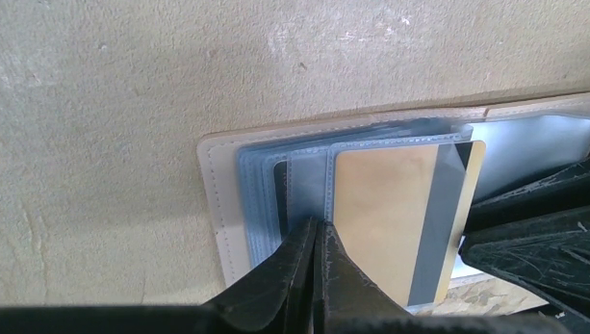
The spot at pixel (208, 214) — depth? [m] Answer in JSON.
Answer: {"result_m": 0.154}
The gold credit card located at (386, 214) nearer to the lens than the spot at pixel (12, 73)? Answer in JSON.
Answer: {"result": false}
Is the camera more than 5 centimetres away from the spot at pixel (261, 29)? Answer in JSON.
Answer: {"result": true}
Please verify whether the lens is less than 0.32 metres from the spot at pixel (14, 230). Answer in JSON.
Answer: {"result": true}
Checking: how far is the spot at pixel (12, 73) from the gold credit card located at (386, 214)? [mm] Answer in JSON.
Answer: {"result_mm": 121}
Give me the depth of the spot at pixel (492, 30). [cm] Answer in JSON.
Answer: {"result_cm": 13.1}
